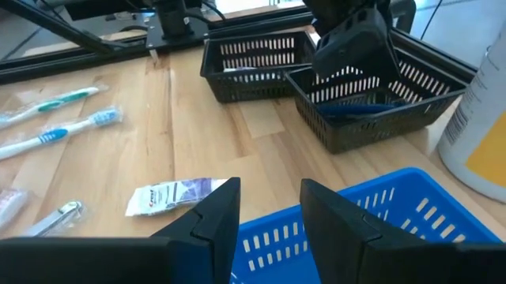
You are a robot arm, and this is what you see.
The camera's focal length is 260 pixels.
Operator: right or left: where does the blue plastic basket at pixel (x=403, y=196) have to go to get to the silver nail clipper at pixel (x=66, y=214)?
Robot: Left
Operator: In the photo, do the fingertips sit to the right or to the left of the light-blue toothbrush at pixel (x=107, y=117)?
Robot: Right
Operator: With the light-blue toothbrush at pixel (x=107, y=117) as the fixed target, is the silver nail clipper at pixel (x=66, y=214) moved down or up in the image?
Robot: Up
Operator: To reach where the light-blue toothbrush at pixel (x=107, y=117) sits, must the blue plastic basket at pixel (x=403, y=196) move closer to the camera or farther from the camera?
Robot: Farther
